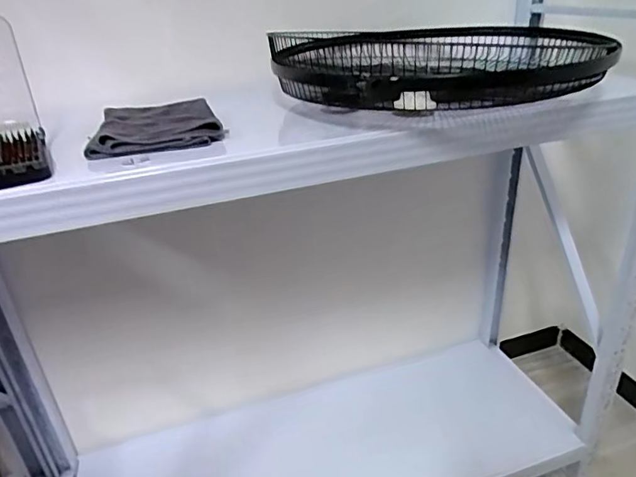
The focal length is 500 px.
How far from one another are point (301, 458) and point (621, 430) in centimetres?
79.3

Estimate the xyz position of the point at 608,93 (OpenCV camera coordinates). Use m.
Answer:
(0.419, -0.209, 0.725)

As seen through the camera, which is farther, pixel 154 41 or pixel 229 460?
pixel 229 460

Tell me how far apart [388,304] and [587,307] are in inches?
17.61

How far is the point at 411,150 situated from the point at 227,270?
0.581 m

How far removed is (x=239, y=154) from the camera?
589 mm

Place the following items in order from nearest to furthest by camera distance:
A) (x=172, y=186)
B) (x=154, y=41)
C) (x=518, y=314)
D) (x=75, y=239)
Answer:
(x=172, y=186) < (x=154, y=41) < (x=75, y=239) < (x=518, y=314)

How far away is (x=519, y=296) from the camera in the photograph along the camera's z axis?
1473 millimetres

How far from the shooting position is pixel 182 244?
1023 mm

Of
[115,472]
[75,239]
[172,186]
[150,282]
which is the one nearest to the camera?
[172,186]

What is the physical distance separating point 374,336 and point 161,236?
2.000 ft

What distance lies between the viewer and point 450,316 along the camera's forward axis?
4.416 ft

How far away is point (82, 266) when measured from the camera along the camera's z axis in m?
1.030

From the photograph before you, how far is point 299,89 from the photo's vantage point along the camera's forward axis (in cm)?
67.8

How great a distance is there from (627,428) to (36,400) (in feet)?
4.502

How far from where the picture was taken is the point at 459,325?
136.1 cm

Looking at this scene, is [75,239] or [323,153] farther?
[75,239]

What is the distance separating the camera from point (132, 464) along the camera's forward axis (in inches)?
47.34

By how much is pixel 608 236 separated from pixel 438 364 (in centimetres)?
56.7

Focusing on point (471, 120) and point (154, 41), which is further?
point (154, 41)

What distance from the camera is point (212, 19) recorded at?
775 millimetres

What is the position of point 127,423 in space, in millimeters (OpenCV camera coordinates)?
(-455, 444, 1201)

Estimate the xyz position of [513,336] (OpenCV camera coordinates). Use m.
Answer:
(0.590, 0.297, 1.514)
